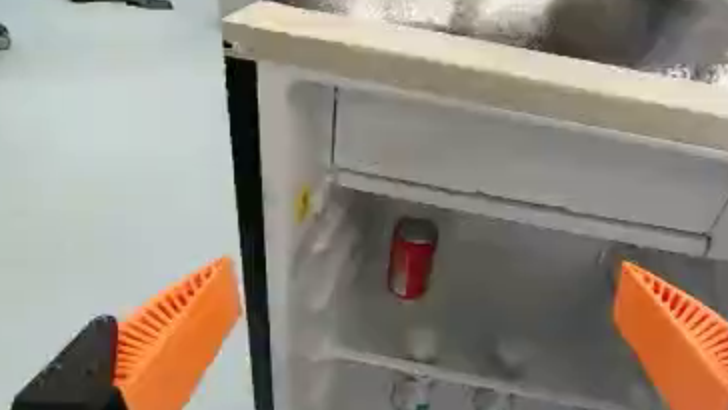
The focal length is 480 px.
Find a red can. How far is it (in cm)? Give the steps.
Position in the image: (411, 257)
Opposite edges: (404, 299), (418, 218)
Size in the image = sqrt((418 - 404)^2 + (299 - 218)^2) = 82 px
Real size: about 10.8 cm
Distance from the camera = focal length * real size / size in the image = 480 * 10.8 / 82 = 63.2 cm
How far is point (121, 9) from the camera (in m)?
2.524
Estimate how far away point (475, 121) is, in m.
0.372
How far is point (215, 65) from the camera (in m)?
2.089
